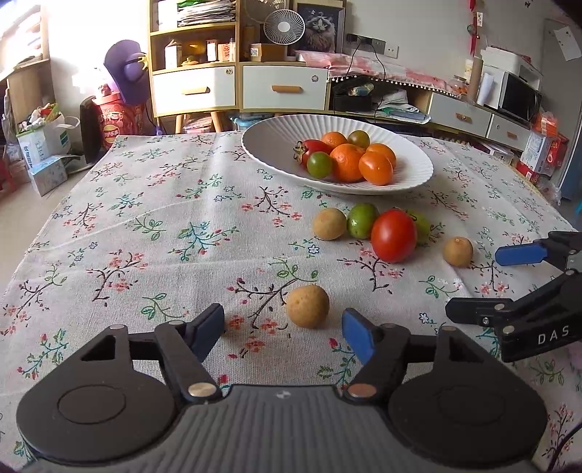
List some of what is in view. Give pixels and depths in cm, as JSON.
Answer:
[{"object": "brown fruit", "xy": [307, 306], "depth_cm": 14.6}, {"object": "floral tabletop", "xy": [145, 233], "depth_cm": 21.6}]

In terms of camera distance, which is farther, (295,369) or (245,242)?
(245,242)

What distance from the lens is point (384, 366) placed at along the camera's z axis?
70mm

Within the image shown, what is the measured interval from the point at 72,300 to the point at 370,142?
0.371 meters

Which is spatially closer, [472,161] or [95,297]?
[95,297]

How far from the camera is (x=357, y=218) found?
0.694 feet

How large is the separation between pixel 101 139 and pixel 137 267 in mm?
1359

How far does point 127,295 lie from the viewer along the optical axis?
16.7 cm

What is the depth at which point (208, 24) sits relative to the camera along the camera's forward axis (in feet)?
2.540

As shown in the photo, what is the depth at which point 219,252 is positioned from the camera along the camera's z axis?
0.203 meters

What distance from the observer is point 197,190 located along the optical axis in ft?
0.880

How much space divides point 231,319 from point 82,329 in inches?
4.21

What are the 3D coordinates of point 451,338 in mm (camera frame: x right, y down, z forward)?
(62, 32, 81)

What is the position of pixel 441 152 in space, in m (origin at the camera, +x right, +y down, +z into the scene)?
(0.284, -0.174, 0.405)

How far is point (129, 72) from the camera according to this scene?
87.9cm

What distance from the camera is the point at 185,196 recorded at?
25.8cm

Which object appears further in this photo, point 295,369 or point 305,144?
point 305,144

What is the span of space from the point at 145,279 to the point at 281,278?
0.324ft
